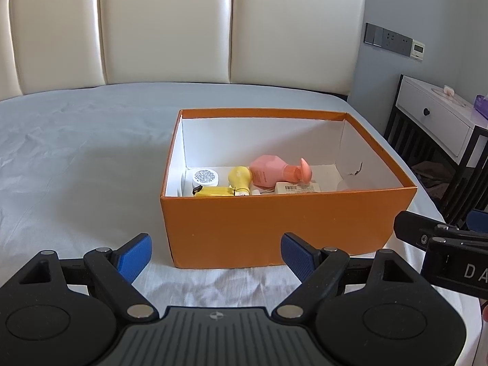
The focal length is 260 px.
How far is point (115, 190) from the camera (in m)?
0.412
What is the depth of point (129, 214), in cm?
36.9
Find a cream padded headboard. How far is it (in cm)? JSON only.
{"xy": [265, 16], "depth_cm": 70.2}
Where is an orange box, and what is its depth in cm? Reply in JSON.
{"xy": [221, 231], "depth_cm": 25.6}
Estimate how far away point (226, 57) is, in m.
0.804
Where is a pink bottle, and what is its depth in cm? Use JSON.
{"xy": [268, 169], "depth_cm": 38.5}
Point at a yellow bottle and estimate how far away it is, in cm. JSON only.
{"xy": [240, 175], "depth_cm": 39.3}
